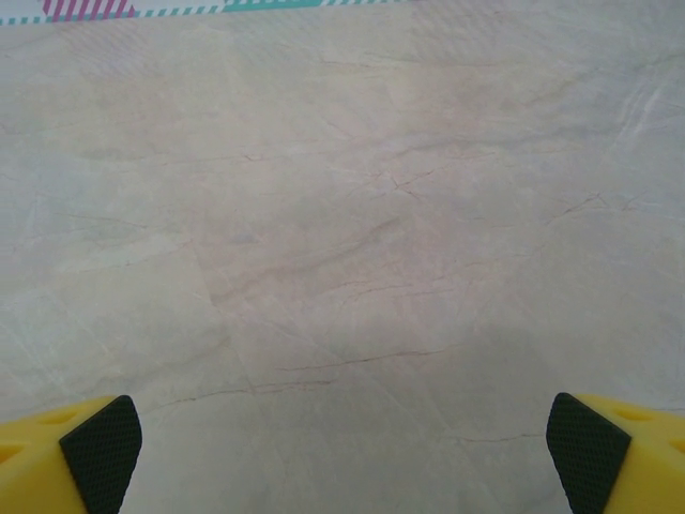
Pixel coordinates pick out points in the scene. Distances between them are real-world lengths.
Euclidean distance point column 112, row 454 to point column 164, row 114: 243 mm
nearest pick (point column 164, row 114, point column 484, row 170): point column 484, row 170
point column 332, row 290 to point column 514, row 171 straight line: 119 mm
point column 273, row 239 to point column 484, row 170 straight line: 117 mm
